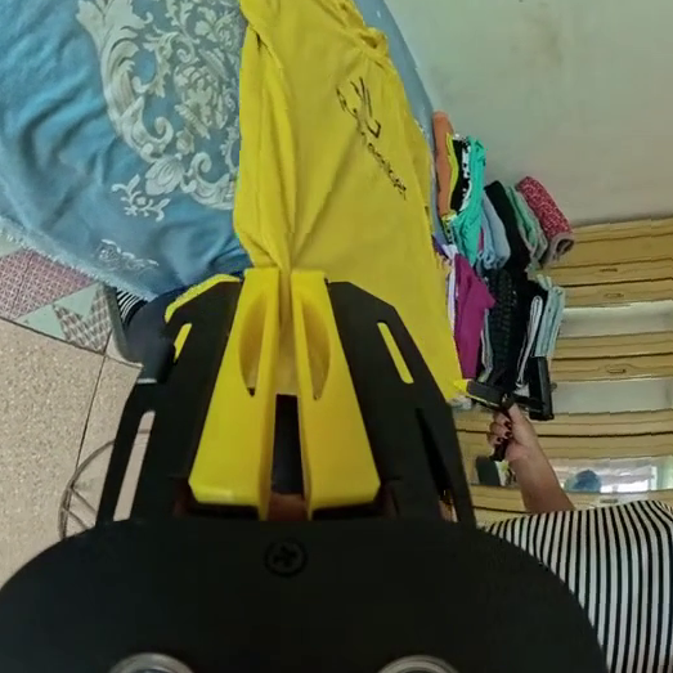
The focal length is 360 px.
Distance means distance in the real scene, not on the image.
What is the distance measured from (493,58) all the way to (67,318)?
1608mm

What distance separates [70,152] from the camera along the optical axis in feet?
0.800

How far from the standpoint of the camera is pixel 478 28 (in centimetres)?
90.4

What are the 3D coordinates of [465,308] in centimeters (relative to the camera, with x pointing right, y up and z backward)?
(38.3, 7.6, -104.9)

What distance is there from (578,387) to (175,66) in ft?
6.851

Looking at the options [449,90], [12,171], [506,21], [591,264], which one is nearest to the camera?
[12,171]

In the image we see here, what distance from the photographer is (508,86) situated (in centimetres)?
111.4

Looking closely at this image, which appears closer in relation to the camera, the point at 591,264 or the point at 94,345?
the point at 94,345

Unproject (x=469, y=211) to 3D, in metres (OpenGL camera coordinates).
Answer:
(0.439, 0.389, -1.097)

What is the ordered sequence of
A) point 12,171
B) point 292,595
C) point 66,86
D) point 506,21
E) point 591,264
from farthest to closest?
point 591,264
point 506,21
point 12,171
point 66,86
point 292,595

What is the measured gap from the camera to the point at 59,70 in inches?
7.28

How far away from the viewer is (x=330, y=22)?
526mm

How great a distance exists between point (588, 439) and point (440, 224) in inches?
54.44

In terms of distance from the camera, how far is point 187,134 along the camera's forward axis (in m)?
0.306

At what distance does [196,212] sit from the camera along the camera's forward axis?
35.8 centimetres

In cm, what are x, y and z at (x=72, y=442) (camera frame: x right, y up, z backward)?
(-67.1, -30.1, -77.1)

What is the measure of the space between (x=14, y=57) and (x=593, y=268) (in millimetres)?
2342

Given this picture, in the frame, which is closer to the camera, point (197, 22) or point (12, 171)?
point (12, 171)

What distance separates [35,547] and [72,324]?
2.095ft

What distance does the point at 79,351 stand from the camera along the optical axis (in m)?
0.779

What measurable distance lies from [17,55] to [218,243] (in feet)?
0.962

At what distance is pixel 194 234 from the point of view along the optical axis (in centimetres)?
38.4
